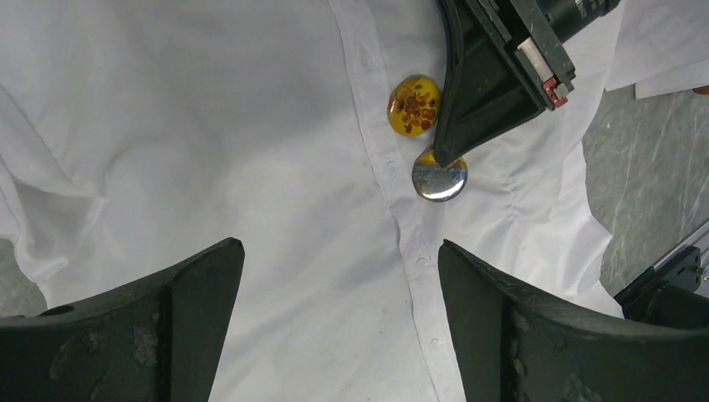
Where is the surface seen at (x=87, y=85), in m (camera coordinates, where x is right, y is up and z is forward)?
(-0.143, 0.063, 0.192)

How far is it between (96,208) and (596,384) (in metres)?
0.239

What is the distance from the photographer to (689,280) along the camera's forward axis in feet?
1.593

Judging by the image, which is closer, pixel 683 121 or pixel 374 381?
pixel 374 381

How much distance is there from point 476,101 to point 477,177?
0.079m

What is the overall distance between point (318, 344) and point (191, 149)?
166mm

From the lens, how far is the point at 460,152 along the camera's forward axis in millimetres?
271

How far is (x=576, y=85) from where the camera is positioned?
332mm

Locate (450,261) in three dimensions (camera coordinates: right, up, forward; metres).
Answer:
(0.035, -0.021, 0.130)

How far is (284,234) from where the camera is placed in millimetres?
250

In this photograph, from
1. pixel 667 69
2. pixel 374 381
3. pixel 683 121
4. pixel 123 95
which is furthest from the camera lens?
pixel 683 121

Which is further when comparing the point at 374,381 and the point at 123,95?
the point at 374,381

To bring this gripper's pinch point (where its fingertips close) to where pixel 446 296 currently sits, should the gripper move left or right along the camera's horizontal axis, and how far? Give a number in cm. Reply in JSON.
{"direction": "right", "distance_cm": 4.1}

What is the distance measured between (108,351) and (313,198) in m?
0.190

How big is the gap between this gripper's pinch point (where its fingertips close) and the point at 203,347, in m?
0.062

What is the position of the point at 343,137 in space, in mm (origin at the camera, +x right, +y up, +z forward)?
(-7, 46, 255)

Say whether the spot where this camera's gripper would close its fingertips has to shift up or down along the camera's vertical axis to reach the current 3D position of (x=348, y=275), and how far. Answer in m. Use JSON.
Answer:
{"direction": "down", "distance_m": 0.037}

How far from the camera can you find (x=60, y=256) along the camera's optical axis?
0.664ft

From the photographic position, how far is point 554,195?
1.146ft

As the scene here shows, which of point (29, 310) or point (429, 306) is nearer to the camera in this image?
point (29, 310)

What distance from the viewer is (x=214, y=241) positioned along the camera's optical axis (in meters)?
0.235

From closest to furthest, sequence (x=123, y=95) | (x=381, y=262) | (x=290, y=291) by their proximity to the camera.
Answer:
1. (x=123, y=95)
2. (x=290, y=291)
3. (x=381, y=262)

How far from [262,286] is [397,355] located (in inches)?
5.44

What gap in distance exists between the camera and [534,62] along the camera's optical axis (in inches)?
8.40

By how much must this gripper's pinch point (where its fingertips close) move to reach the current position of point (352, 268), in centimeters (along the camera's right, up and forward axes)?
(0.5, -3.1, 12.3)

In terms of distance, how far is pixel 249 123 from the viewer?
0.229 meters

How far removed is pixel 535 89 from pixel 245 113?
0.182m
